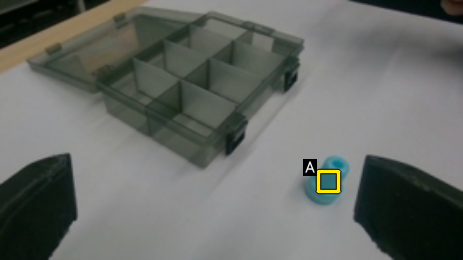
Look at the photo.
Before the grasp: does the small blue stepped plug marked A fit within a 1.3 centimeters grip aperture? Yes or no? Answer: No.
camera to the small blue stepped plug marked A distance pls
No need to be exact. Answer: Looking through the camera, the small blue stepped plug marked A is about 22 centimeters away.
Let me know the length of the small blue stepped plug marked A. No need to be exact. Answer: Physically, the small blue stepped plug marked A is about 4 centimeters in length.
